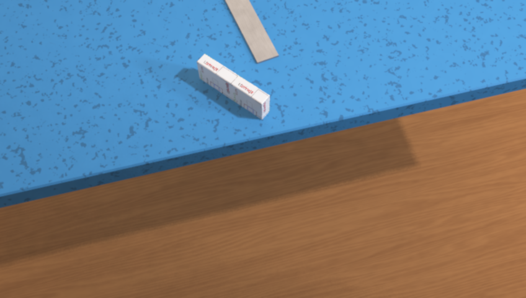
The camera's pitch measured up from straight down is 28°.
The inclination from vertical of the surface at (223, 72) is 90°.
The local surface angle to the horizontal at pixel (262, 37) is 0°.
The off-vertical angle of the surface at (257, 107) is 0°.
